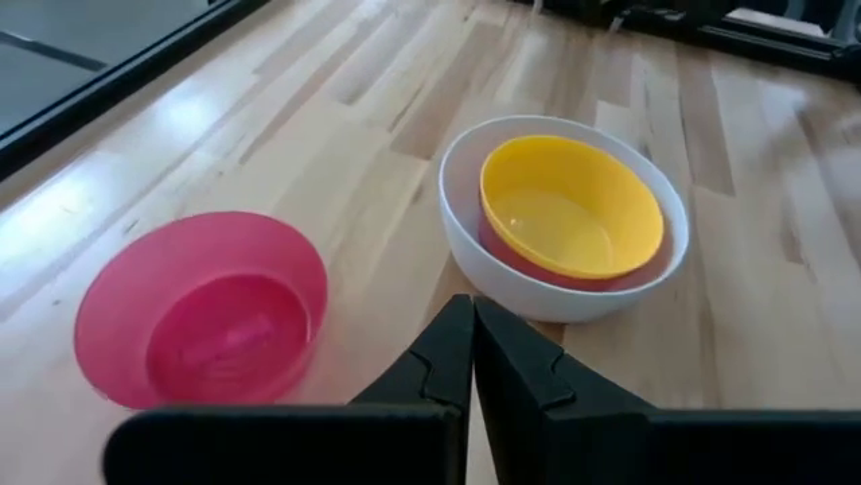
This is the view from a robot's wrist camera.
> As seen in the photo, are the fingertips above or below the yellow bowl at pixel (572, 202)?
below
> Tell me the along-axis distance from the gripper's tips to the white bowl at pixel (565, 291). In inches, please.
4.6 inches
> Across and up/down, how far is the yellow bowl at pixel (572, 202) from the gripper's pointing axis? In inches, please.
3.9 inches right; 1.2 inches down
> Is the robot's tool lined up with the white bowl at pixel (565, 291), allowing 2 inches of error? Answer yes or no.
no
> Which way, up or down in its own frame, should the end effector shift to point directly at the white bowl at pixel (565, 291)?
down
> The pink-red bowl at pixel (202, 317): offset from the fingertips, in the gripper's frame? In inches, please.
6.1 inches left; 3.1 inches down; 5.6 inches forward
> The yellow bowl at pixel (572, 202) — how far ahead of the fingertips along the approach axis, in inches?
9.4 inches
